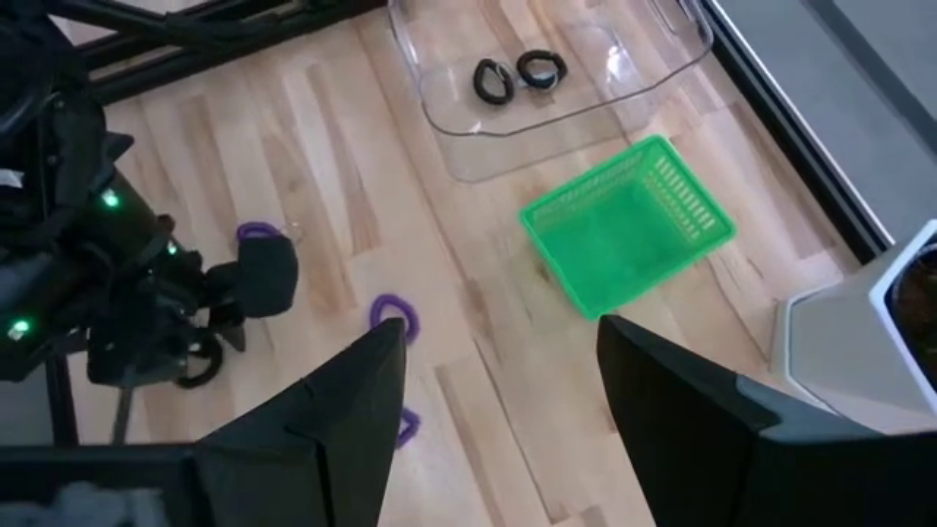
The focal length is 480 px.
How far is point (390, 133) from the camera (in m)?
0.506
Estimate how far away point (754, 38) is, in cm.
155.2
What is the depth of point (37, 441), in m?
0.421
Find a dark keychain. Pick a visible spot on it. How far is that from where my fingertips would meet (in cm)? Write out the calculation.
Where the fingertips would meet: pixel (512, 343), depth ~ 10.9 cm
Dark keychain: pixel (486, 66), depth ~ 51.8 cm
Forward = object depth - fingertip depth = 51.8 - 10.9 = 40.9 cm
Right of the fingertips ~ 1.2 cm
Down from the fingertips ~ -23.1 cm
Straight-line distance = sqrt(forward**2 + right**2 + down**2) = sqrt(40.9**2 + 1.2**2 + (-23.1)**2) = 47.0 cm
